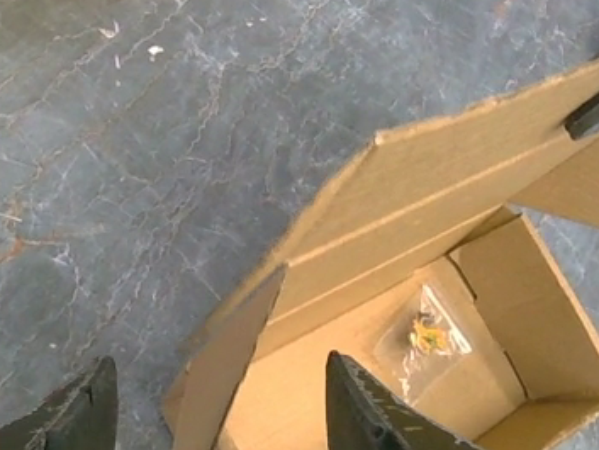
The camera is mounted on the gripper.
**Point column 357, row 12 nearer to the lens than point column 82, row 78?**
nope

**How far is point column 403, row 187 to point column 299, row 350? Give it in cm.**
approx. 17.5 centimeters

**in the picture how much farther away point column 528, row 21 is than point column 299, row 350
Give it in cm.**
approx. 21.0 centimeters

**i need the depth for point column 403, row 187
Give it in cm.**
approx. 14.7 centimeters

**Give me the depth of point column 523, row 416. Give it in cm.**
approx. 33.7 centimeters

**How far does the camera sit from point column 487, row 68? Give it in cm.**
approx. 47.1 centimeters

